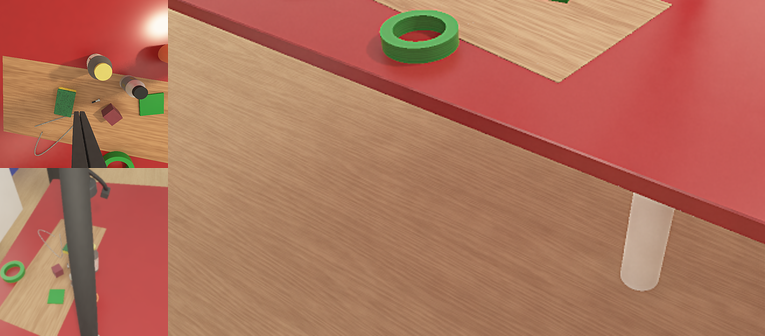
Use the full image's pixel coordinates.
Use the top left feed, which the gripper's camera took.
How much farther forward along the tool axis is the tile @ 152,104 than the fingertips? (Unit: inches) No need to be exact. Digits only.
10
Camera-to-block @ 111,114 range? (Unit: inches) No need to be exact. Digits only.
14
If I wanted my jaws lined up with the bolt @ 96,100, how far would I slide sideways? (Unit: inches) No need to be exact. Digits only. Count right as positive.
3
